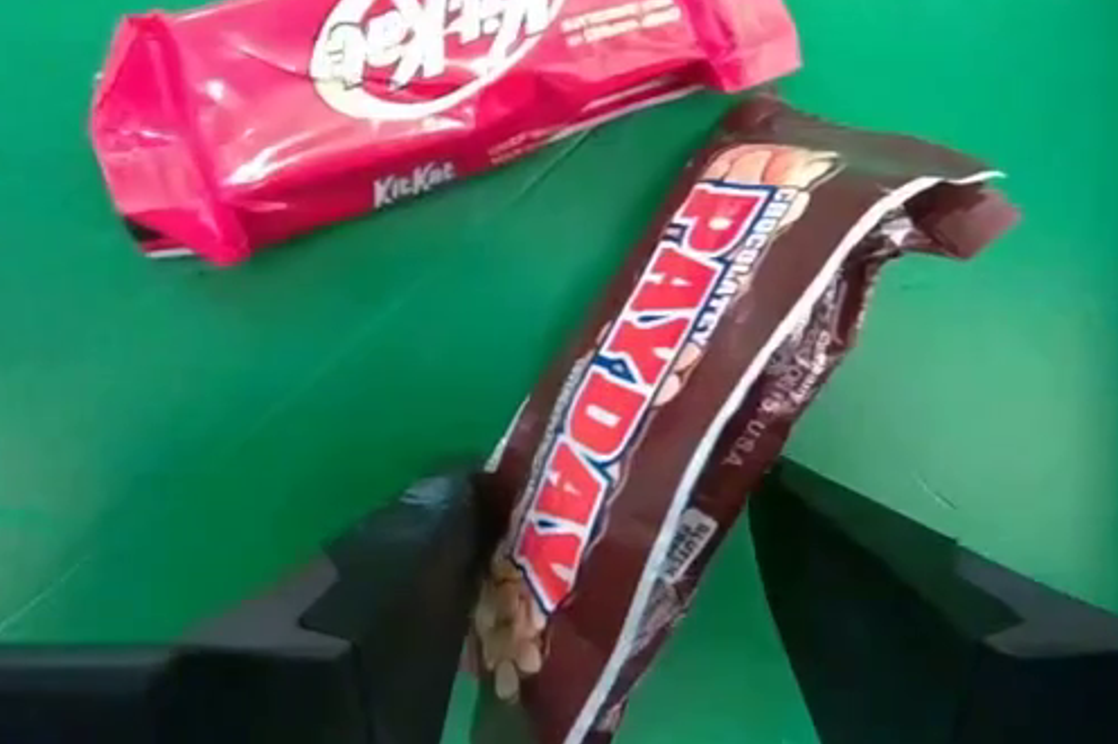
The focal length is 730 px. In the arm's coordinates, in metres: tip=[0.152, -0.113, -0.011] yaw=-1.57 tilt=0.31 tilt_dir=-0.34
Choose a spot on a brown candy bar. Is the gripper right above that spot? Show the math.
Brown candy bar: pixel (713, 355)
Spot straight below the gripper: (633, 494)
Offset right in the picture ~ 0.003 m
Offset up in the picture ~ 0.022 m
Picture right, in the arm's axes = (cos(yaw), sin(yaw)) = (cos(-1.57), sin(-1.57)) = (0.001, -1.000)
Picture up, in the arm's axes = (-sin(yaw), cos(yaw)) = (1.000, 0.001)
Move = offset right * picture right + offset up * picture up = 0.003 * (0.001, -1.000) + 0.022 * (1.000, 0.001) = (0.022, -0.003) m
Target = tip + move = (0.152, -0.113) + (0.022, -0.003) = (0.174, -0.116) m
Length of the move = sqrt(0.022**2 + (-0.003)**2) = 0.022 m
Lined up (within 0.02 m)? 0.022 >= 0.02, so no
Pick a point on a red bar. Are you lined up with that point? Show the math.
Red bar: pixel (442, 73)
Spot straight below the gripper: (633, 494)
Offset right in the picture ~ -0.028 m
Offset up in the picture ~ 0.056 m
Picture right, in the arm's axes = (cos(yaw), sin(yaw)) = (cos(-1.57), sin(-1.57)) = (0.001, -1.000)
Picture up, in the arm's axes = (-sin(yaw), cos(yaw)) = (1.000, 0.001)
Move = offset right * picture right + offset up * picture up = -0.028 * (0.001, -1.000) + 0.056 * (1.000, 0.001) = (0.056, 0.028) m
Target = tip + move = (0.152, -0.113) + (0.056, 0.028) = (0.208, -0.085) m
Length of the move = sqrt(0.056**2 + 0.028**2) = 0.063 m
Lined up (within 0.02 m)? 0.063 >= 0.02, so no
